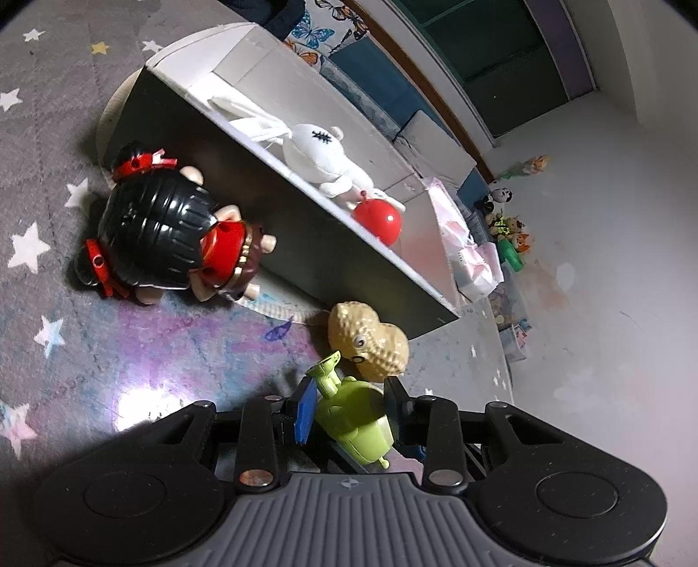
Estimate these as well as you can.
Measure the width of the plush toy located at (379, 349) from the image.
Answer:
33 mm.
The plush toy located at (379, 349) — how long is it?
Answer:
67 mm.
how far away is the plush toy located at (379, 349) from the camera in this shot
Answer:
222 mm.
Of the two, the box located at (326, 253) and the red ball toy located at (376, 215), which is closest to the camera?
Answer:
The box.
